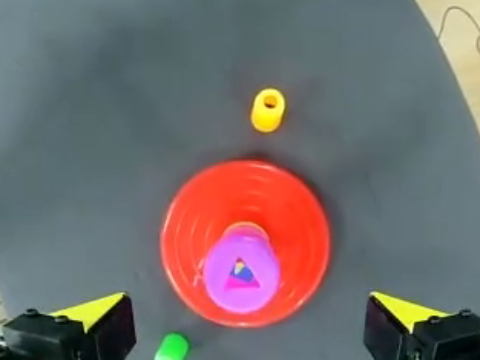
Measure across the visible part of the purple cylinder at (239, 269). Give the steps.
Actual span ≈ 3.1 cm
Edge pixels: (204, 284), (273, 255)
Apparent span = √((273 - 204)² + (284 - 255)²) = 75 px
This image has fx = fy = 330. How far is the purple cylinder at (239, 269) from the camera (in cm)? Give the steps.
Depth = focal length · actual span / apparent span = 330 · 3.1 / 75 = 13.6 cm
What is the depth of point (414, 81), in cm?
35.8
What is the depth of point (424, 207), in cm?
34.4
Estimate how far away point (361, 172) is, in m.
0.345
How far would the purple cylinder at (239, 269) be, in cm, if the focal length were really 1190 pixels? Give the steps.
Depth = focal length · actual span / apparent span = 1190 · 3.1 / 75 = 49.2 cm
